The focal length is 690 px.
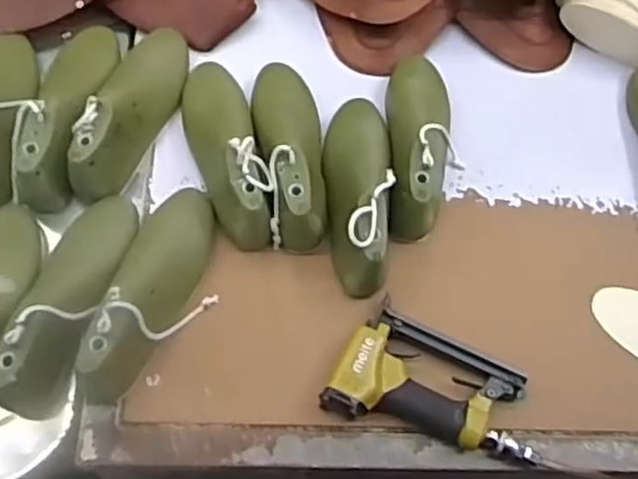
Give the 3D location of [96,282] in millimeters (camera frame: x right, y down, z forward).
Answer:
(-245, 48, 763)

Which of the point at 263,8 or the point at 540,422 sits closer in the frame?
the point at 540,422

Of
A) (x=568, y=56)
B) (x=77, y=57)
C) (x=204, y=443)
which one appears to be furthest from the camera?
(x=568, y=56)

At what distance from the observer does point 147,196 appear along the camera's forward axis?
33.23 inches

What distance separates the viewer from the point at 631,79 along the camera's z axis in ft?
3.114

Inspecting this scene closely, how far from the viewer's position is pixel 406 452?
2.401ft

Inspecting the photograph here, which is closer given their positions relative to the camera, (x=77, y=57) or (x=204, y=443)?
(x=204, y=443)

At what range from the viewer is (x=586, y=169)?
90.0 centimetres

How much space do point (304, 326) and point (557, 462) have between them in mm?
309

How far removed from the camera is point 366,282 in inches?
30.13

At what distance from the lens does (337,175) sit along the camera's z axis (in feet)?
2.675

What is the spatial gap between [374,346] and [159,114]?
1.288ft

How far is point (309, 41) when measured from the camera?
3.112ft

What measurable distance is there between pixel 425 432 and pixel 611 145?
46.7 centimetres

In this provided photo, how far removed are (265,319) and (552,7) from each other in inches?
23.13

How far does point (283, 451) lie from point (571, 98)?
2.007 ft

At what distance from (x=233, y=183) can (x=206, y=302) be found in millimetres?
138

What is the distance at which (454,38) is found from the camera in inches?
37.71

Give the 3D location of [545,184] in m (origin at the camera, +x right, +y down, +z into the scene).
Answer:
(0.289, -0.070, 0.888)

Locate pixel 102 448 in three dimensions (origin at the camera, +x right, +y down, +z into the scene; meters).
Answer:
(-0.229, 0.221, 0.728)

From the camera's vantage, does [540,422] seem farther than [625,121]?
No

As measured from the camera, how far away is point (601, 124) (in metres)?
0.936

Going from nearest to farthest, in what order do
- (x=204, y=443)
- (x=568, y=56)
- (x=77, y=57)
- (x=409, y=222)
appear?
(x=204, y=443) < (x=409, y=222) < (x=77, y=57) < (x=568, y=56)
